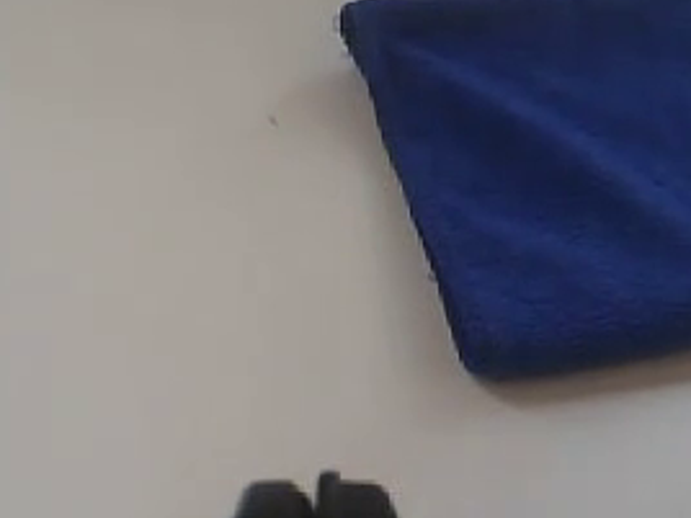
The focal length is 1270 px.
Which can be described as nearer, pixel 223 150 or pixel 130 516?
pixel 130 516

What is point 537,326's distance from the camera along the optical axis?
396 millimetres

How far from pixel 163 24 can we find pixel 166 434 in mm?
193

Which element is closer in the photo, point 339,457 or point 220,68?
point 339,457

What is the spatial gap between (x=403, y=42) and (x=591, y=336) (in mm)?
142

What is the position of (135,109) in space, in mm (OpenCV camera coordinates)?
(-77, -55, 462)

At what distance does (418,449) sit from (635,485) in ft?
0.21

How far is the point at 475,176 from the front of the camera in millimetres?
444

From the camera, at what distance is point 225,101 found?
470 millimetres

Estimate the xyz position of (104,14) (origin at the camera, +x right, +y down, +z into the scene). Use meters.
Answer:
(-0.096, -0.097, 0.499)

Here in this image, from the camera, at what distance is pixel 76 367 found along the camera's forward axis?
38.3 centimetres

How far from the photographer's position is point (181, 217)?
42.8cm

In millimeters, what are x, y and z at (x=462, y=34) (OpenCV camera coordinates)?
(45, -85, 483)

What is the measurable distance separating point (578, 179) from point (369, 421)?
0.395 ft

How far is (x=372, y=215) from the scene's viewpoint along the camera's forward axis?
438 millimetres

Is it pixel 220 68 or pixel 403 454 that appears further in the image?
pixel 220 68

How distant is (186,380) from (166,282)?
4.0 cm

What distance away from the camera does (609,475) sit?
0.38m

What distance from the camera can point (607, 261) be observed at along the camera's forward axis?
0.42m

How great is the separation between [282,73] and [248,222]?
0.08 metres

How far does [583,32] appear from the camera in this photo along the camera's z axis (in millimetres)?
492
